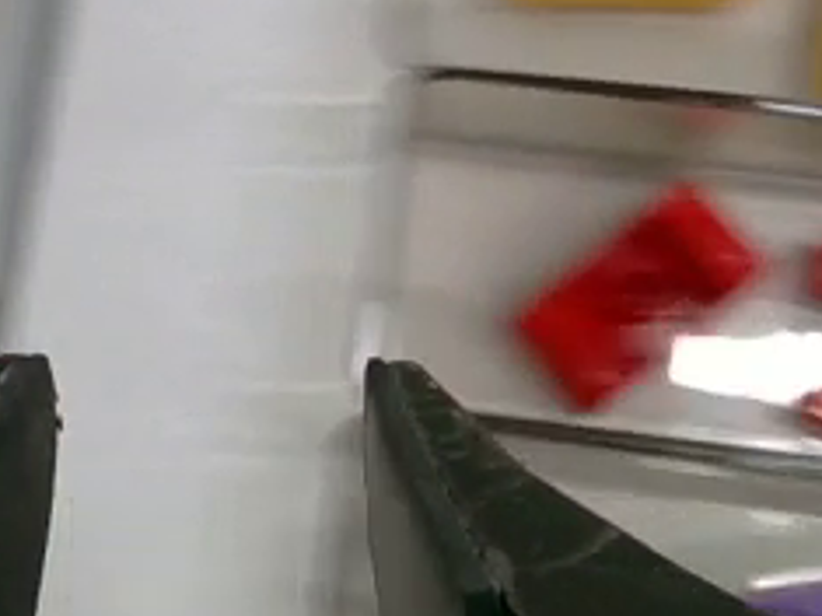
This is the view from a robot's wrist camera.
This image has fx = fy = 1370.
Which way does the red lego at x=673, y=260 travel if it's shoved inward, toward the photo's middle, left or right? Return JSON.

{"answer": "left"}

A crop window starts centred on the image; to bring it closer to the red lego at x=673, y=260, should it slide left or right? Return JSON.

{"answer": "right"}

